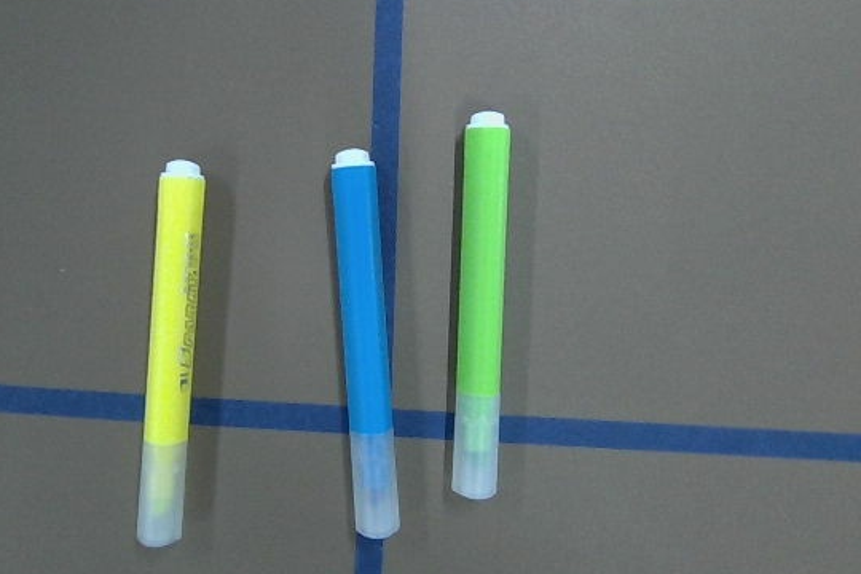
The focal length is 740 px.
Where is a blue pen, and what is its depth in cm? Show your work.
Position in the image: (356, 208)
Endpoints: (351, 148), (378, 538)
Span in pixels = sqrt((378 - 351)^2 + (538 - 148)^2) = 391 px
Real span: about 13.5 cm
Depth = focal length * real span / span in pixels = 740 * 13.5 / 391 = 25.5 cm
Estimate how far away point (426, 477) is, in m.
0.265
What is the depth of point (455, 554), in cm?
26.5
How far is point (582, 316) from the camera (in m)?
0.265
